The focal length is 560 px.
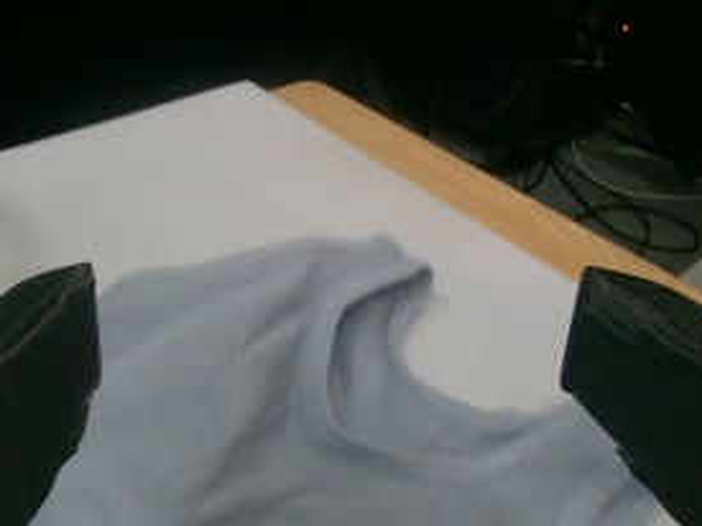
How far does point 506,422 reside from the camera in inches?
12.23

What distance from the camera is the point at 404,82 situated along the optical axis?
1.631 meters

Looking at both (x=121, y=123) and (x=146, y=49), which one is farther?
(x=146, y=49)

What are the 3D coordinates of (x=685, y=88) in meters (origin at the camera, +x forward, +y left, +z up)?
(1.604, -0.880, 0.467)

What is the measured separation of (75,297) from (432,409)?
25.5 cm

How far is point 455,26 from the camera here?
1492mm

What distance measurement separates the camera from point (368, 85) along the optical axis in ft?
5.440

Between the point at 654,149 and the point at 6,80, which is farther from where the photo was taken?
the point at 654,149

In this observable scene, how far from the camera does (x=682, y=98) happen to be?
1617mm

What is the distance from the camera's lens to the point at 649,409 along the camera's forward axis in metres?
0.079

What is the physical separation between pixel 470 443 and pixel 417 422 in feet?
0.092

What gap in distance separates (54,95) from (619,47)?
5.606 ft

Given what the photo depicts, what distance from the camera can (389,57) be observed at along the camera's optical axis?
1596 millimetres

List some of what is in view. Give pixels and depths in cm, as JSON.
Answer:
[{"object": "neckline", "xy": [373, 340], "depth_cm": 33.3}]

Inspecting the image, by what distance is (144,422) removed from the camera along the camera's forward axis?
0.251m

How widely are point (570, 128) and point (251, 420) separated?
186.4 cm

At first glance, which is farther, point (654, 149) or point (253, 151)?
point (654, 149)

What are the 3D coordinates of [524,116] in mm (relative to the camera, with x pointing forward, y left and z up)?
(1581, -463, 399)
